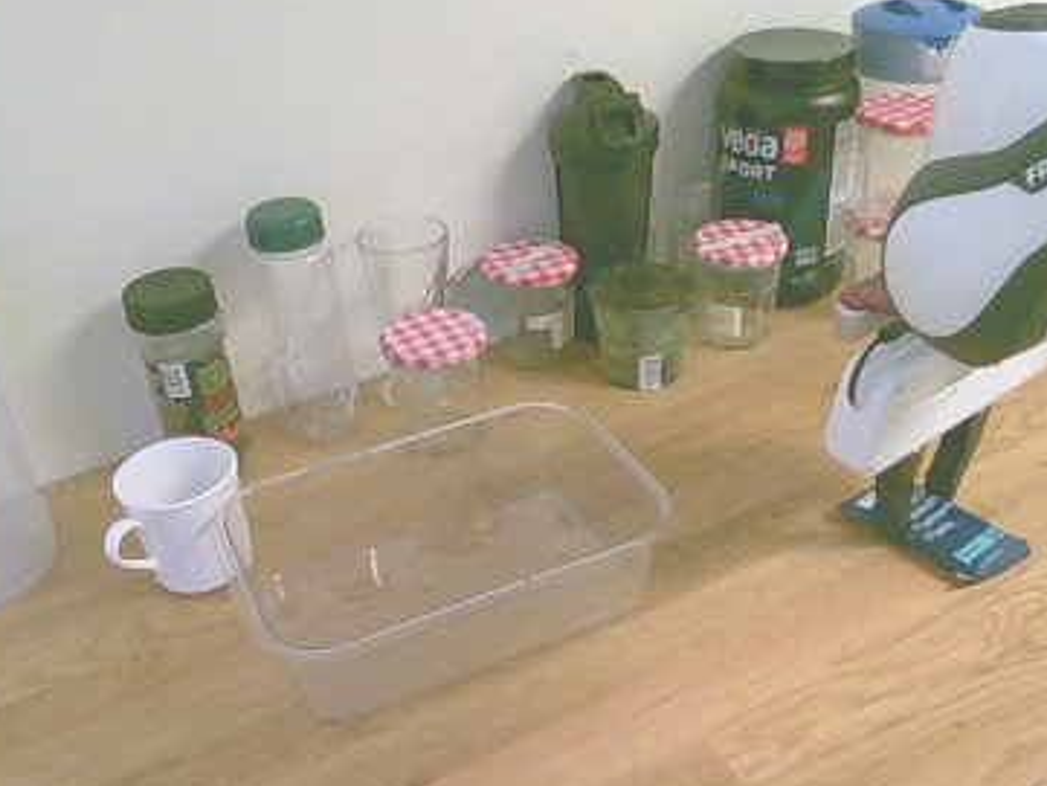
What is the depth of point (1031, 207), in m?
0.47
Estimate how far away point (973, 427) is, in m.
0.76
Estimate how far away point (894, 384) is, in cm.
64.9
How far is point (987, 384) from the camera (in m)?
0.72
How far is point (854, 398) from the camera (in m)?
0.66
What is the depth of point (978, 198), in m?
0.50
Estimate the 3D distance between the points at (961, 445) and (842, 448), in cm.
13.4
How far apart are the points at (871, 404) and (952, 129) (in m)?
0.15
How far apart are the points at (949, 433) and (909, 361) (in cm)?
14.1
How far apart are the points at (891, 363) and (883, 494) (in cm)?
13.8
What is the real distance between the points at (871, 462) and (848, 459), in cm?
1.4
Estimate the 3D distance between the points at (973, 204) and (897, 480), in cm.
27.6
